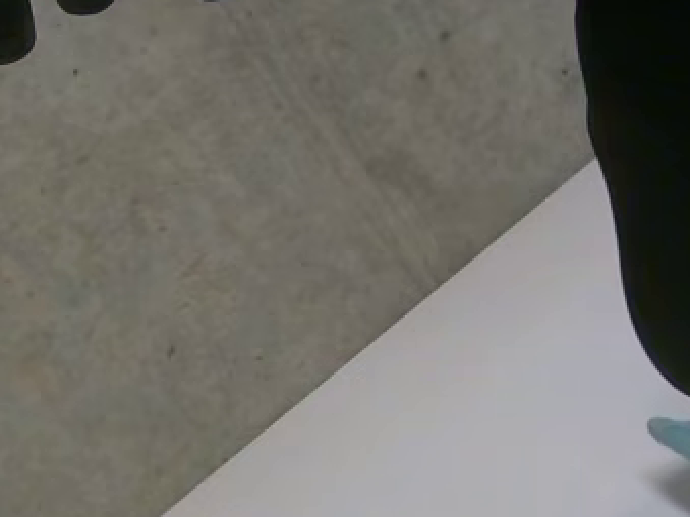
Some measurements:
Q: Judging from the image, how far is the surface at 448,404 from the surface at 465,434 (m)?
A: approximately 0.047 m
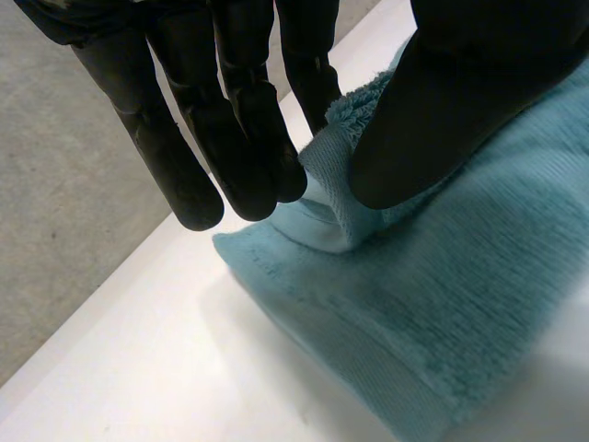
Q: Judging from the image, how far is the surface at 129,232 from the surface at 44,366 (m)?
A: approximately 0.221 m
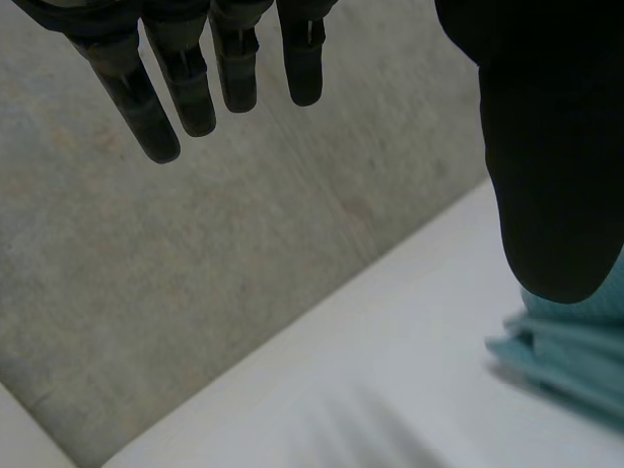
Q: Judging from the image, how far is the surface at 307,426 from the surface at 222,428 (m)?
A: approximately 0.150 m
